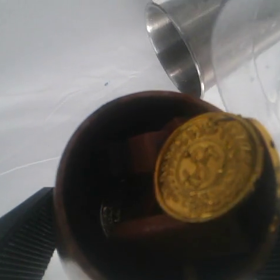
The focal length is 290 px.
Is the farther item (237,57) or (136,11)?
(136,11)

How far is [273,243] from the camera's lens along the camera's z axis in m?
0.089

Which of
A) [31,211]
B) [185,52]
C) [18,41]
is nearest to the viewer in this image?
[31,211]

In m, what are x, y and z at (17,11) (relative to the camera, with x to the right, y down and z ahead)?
(-0.227, -0.238, 0.533)

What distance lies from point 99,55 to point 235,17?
1.369 ft

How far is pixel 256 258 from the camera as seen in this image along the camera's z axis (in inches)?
3.37

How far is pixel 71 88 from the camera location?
58.4cm

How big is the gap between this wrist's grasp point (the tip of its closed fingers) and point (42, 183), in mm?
529

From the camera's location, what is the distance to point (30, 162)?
0.592 meters

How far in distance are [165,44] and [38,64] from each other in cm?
37.8

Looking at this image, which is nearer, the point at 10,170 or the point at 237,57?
the point at 237,57

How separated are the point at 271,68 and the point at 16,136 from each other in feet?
1.551

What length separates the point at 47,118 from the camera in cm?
58.3

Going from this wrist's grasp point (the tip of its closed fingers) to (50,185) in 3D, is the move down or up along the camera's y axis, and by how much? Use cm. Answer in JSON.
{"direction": "down", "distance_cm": 6.7}

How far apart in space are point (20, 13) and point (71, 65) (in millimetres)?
127

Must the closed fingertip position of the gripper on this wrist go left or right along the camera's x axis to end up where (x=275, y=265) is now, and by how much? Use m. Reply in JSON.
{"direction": "right", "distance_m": 0.037}

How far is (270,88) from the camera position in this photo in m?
0.373

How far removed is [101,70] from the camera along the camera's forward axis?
1.936 feet

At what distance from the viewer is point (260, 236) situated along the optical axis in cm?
8.7

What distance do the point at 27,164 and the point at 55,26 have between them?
0.913 ft

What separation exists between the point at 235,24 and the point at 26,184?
0.526 m

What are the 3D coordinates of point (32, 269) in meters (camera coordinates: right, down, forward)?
(-0.035, 0.042, 0.096)

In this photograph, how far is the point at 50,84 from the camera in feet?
1.878

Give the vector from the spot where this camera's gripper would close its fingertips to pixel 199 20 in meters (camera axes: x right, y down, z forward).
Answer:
(0.038, -0.109, 0.074)

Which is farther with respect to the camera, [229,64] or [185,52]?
[185,52]

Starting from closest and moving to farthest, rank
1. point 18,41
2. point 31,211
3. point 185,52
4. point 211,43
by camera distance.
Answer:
1. point 31,211
2. point 211,43
3. point 185,52
4. point 18,41

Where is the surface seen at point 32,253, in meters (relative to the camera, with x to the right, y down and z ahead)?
(-0.035, 0.037, 0.096)
